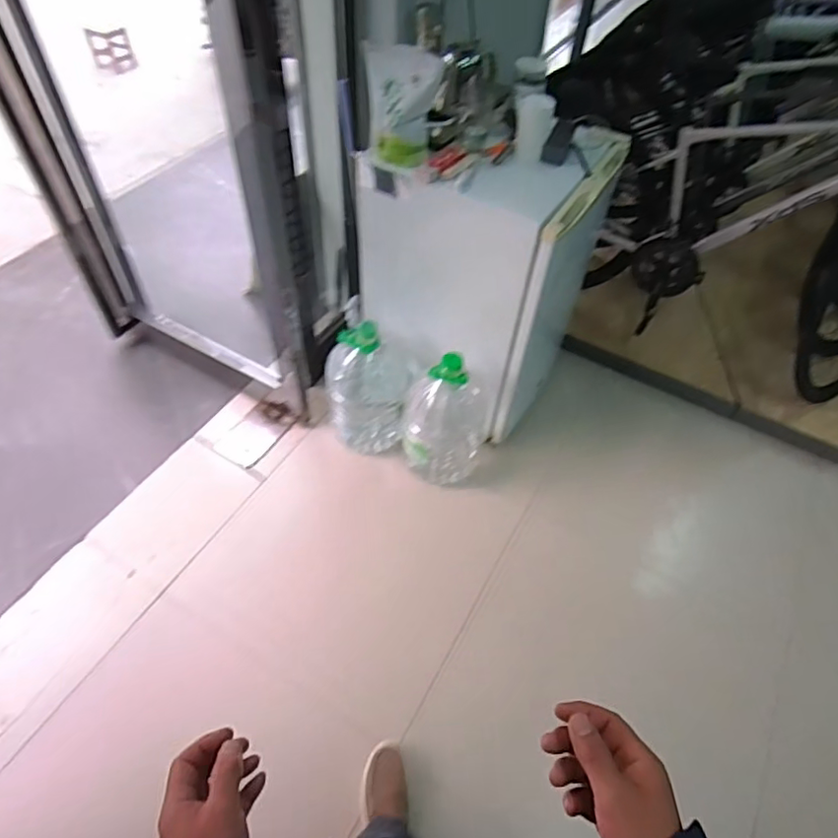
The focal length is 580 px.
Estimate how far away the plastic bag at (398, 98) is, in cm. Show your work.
Opposite edges: (404, 44), (399, 167)
True span ≈ 27.2 cm
Span in pixels = √((404 - 399)² + (167 - 44)²) = 123 px
Distance from the camera = focal length × true span / span in pixels = 580 × 27.2 / 123 = 128.3 cm
